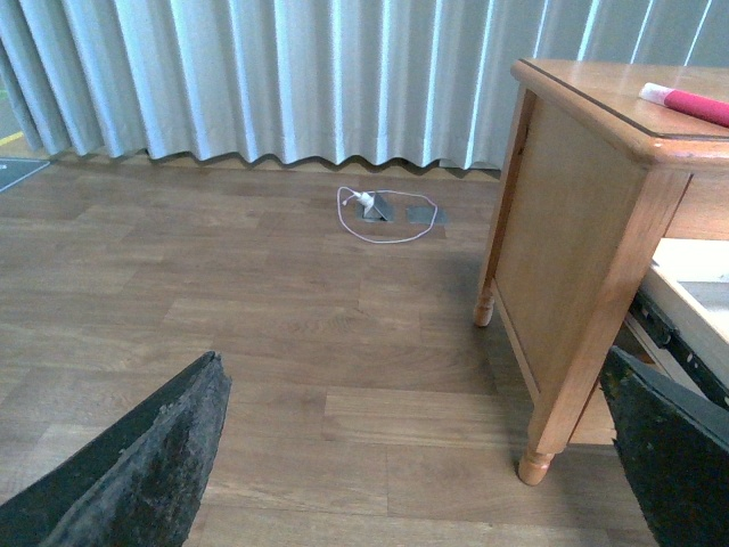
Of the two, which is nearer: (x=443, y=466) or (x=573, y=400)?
(x=573, y=400)

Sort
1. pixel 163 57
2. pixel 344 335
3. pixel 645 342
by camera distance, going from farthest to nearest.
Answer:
pixel 163 57 → pixel 344 335 → pixel 645 342

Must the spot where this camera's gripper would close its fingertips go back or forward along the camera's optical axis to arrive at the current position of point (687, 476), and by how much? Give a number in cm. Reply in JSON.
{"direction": "back", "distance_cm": 2.7}

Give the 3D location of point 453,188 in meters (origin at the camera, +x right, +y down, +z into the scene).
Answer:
(0.319, -0.326, 1.622)

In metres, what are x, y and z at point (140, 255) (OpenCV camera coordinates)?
(-0.583, -0.063, 1.178)

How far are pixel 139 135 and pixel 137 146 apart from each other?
0.056m

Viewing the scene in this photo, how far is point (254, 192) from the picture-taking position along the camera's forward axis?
1.545 meters

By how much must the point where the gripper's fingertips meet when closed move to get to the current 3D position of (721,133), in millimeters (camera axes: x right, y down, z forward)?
(278, -136, 262)

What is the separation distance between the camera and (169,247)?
3.990 ft

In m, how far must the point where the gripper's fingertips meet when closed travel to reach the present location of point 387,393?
0.734

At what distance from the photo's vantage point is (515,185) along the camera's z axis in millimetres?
760

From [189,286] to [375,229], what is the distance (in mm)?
549

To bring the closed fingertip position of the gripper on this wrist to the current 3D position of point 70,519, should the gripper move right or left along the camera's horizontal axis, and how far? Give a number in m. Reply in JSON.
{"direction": "left", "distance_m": 0.047}

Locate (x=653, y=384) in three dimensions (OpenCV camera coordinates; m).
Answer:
(0.054, 0.019, 0.084)

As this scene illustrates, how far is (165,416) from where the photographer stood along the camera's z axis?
2.95 inches

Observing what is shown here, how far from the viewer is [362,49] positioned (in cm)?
149.2

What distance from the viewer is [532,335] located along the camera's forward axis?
66.4 centimetres

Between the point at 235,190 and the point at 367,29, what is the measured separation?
0.680 metres

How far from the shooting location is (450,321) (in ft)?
3.249

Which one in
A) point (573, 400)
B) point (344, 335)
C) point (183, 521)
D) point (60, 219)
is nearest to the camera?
point (183, 521)

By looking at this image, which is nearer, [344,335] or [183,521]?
[183,521]

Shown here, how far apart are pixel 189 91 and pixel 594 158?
1437 mm

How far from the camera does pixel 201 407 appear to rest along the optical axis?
8.4 cm

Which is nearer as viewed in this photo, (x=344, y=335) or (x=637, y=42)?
(x=344, y=335)

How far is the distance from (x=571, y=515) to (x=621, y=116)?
0.525 metres

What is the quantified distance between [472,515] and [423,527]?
0.235 ft

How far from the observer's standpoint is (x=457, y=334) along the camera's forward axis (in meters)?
0.954
